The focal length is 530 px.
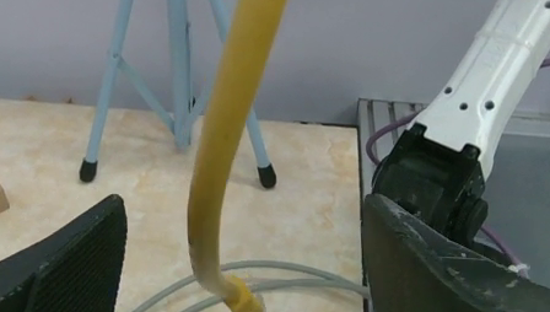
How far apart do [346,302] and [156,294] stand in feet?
0.583

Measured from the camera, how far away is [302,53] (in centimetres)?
74.9

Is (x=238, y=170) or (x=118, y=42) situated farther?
(x=238, y=170)

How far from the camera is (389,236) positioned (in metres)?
0.120

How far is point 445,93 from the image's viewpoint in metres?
0.451

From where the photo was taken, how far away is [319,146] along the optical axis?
693 mm

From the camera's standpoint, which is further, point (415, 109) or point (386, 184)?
point (415, 109)

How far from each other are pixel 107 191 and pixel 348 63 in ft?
1.221

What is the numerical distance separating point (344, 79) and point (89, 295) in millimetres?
690

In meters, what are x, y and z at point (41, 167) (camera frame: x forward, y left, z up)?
(0.637, 0.288, -0.014)

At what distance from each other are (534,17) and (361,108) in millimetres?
346

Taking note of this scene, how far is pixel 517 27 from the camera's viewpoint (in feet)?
1.438

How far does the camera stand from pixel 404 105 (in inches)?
30.57

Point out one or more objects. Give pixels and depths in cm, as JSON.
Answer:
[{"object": "blue tripod", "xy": [171, 5], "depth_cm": 56.9}]

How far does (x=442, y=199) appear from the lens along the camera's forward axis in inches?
16.24

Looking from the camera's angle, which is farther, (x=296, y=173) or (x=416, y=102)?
(x=416, y=102)

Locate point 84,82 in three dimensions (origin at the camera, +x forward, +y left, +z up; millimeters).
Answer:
(810, 299, 114)

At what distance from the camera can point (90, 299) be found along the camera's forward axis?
10.9 cm
